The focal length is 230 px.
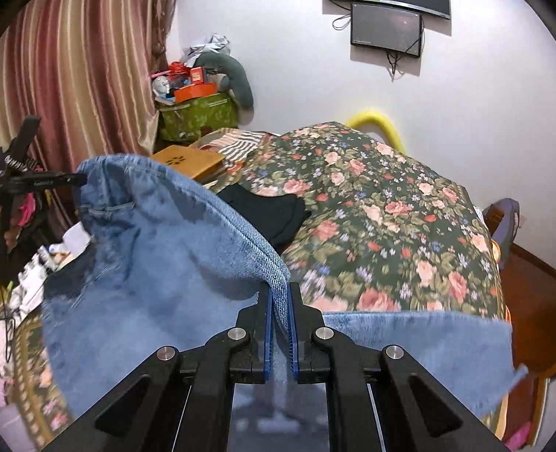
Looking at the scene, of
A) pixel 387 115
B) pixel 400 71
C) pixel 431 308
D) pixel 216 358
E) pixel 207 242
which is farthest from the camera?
pixel 387 115

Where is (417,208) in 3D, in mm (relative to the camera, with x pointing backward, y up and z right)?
(-447, 42, 318)

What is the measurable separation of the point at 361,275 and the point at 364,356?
0.268 metres

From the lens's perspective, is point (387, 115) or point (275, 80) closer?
point (387, 115)

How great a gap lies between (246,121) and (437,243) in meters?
1.677

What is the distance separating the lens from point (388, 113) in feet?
3.726

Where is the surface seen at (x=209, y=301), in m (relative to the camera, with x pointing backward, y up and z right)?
(-0.158, -0.056, -0.051)

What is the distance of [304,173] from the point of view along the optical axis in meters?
0.587

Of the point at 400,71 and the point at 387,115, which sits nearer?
the point at 400,71

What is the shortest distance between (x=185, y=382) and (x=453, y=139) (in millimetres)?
1540

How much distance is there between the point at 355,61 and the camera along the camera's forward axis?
40.66 inches

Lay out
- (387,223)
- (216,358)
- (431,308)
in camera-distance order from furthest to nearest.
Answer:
1. (387,223)
2. (431,308)
3. (216,358)

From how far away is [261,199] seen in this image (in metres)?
0.508

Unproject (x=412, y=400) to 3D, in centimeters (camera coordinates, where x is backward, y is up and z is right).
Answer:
(-4.0, -4.8, 3.8)

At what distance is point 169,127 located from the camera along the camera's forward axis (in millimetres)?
1448

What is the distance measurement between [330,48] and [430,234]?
4.226 feet

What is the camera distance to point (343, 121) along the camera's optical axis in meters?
1.321

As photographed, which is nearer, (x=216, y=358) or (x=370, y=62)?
(x=216, y=358)

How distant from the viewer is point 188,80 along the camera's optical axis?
1.305 m

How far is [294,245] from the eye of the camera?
0.356 m

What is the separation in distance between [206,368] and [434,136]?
1.506 m

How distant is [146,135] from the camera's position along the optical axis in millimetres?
1389

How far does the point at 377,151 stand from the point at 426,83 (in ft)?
2.843
